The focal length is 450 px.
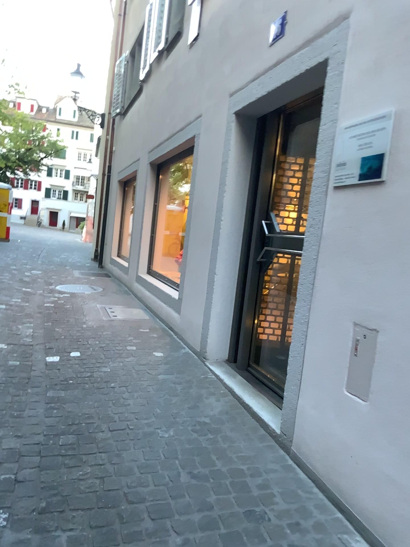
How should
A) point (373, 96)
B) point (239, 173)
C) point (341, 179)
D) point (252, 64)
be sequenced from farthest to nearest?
point (239, 173) → point (252, 64) → point (341, 179) → point (373, 96)

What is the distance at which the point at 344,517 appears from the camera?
6.35ft

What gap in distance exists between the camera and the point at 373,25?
6.76 feet

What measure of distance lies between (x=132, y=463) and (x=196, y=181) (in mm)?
2932

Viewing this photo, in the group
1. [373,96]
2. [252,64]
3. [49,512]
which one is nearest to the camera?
[49,512]

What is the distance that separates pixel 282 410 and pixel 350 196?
47.8 inches

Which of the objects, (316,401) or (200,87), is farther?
(200,87)

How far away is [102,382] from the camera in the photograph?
3.16 metres

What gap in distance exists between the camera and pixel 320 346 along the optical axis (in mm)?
2258

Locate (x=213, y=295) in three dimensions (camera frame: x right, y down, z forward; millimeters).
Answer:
(79, 231, 3830)

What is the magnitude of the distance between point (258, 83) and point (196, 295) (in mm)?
1878

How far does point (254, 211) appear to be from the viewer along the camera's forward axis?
3.69m

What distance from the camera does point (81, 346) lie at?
3941 mm

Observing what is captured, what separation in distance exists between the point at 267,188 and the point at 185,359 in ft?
5.14

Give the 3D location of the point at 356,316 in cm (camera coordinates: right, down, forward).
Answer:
(67, 22, 201)

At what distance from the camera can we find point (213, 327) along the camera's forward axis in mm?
3789

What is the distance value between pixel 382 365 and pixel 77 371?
2.25 m

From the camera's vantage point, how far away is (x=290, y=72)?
111 inches

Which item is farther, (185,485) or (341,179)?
(341,179)

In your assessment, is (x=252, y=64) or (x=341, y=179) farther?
(x=252, y=64)

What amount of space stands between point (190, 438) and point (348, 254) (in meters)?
1.30

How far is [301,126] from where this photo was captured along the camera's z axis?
161 inches

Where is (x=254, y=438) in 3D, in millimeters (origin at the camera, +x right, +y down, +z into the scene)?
(282, 963, 2562)
